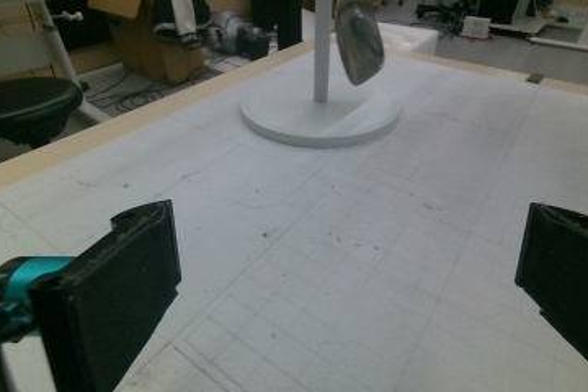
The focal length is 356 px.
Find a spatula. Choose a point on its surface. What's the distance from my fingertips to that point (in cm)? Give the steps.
Where the fingertips would meet: pixel (341, 219), depth ≈ 11.4 cm
Spatula: pixel (358, 41), depth ≈ 38.0 cm
Ahead = object depth − fingertip depth = 38.0 − 11.4 = 26.6 cm
Right of the fingertips ≈ 4.0 cm
Down from the fingertips ≈ -17.3 cm
Distance = √(ahead² + right² + down²) = √(26.6² + 4.0² + (-17.3)²) = 32.0 cm
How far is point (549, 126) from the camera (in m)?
0.443
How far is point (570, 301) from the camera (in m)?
0.074
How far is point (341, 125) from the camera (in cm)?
41.5
